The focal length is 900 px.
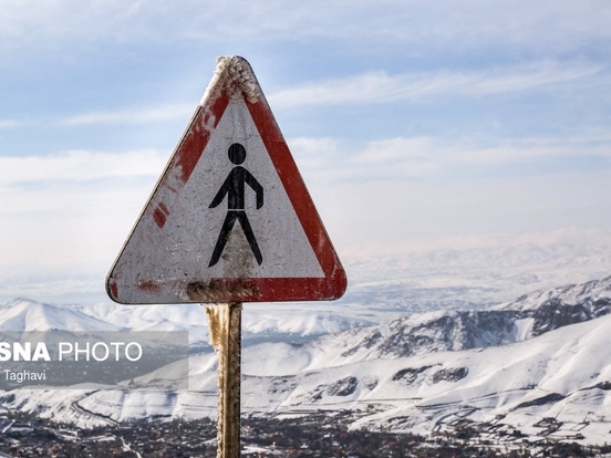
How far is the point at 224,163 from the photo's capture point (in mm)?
4128

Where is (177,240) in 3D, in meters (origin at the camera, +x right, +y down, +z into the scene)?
(-0.57, 0.05, 4.03)

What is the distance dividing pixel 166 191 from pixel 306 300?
881mm

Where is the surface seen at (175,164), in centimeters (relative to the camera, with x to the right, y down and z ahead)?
(-58, -29, 403)

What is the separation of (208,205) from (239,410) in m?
1.03

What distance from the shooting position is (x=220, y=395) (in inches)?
166

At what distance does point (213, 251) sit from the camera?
4.10 metres

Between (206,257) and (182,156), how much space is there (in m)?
0.47

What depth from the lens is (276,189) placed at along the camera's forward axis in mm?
4205

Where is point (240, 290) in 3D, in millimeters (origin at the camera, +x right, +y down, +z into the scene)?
(-299, 283, 4144)

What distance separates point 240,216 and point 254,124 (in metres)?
0.44

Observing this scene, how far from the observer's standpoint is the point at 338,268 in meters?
4.34

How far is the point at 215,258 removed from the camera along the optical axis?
13.5 feet

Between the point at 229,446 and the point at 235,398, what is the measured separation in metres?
0.22

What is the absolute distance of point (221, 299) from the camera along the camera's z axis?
413 centimetres

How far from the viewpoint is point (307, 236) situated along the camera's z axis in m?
4.27

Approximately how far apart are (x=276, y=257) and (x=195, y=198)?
48 centimetres

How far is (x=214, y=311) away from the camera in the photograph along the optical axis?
4.28m
